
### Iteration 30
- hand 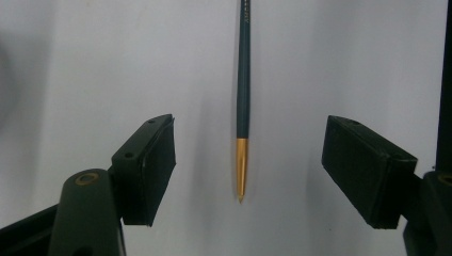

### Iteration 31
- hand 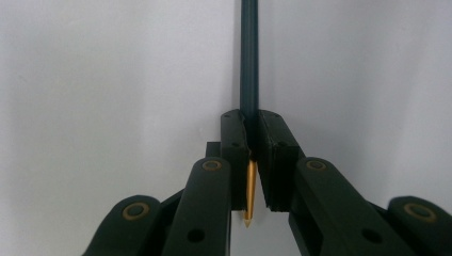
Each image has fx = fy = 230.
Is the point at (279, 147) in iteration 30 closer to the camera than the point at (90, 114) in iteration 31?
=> no
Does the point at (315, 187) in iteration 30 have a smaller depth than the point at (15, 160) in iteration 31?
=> no

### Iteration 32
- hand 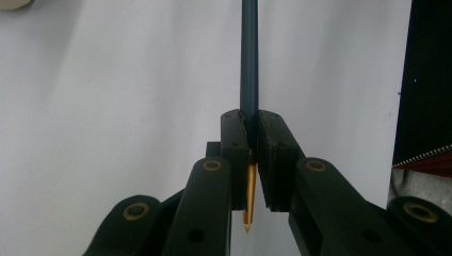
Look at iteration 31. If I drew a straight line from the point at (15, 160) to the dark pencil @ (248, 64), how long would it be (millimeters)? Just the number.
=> 120
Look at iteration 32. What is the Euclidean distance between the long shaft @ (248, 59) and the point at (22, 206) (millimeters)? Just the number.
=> 179
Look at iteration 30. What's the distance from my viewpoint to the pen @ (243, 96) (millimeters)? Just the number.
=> 144
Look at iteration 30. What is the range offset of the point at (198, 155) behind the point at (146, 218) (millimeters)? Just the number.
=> 75
